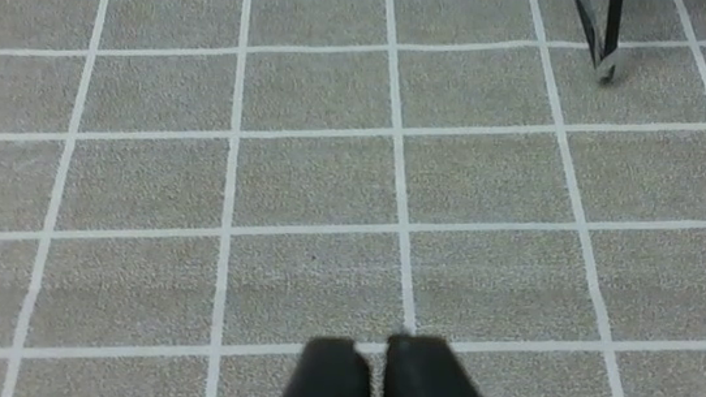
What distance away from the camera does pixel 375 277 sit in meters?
0.309

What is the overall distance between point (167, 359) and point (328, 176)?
0.076 metres

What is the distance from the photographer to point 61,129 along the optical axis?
0.346 metres

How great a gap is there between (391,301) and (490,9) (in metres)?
0.137

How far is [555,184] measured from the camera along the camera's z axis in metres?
0.337

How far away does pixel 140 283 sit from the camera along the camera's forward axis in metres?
0.305

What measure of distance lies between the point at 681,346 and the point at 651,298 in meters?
0.016

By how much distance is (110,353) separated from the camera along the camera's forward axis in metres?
0.289

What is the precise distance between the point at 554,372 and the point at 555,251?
41 mm

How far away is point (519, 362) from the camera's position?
11.46 inches

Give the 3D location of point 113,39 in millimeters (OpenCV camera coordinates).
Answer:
(-77, -51, 378)

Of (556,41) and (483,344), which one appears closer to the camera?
(483,344)

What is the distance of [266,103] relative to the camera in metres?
0.359

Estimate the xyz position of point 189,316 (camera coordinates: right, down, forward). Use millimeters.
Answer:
(-41, 30, 298)

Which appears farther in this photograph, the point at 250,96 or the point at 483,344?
the point at 250,96

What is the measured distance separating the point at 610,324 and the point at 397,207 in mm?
66

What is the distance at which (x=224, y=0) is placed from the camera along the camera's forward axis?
39.6cm

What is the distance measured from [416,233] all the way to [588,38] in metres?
0.108

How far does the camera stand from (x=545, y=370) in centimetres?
28.9

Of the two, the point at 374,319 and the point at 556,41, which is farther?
the point at 556,41

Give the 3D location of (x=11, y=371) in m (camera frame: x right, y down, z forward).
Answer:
(-0.082, 0.041, 0.284)
